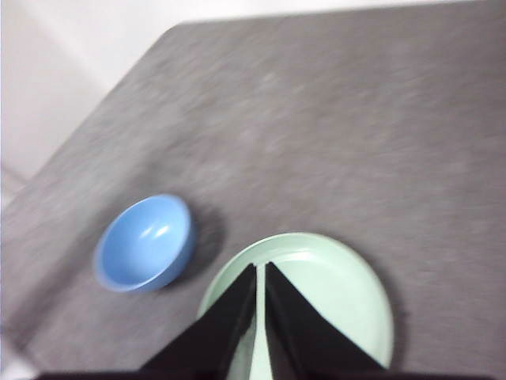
<question>Distance from the end of the fingers to the bowl located at (x=145, y=249), please.</question>
<answer>422 mm.</answer>
<question>Distance, please: fingertips to the plate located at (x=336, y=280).</question>
<answer>282 mm.</answer>
